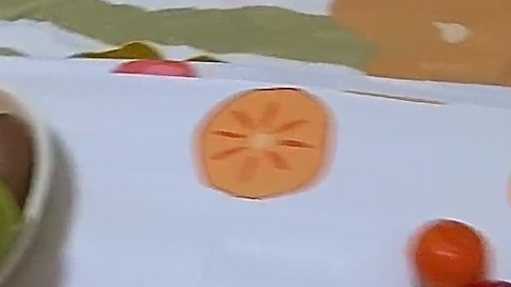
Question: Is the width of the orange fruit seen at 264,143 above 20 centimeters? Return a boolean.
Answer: False

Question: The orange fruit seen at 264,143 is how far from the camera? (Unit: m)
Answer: 0.349 meters

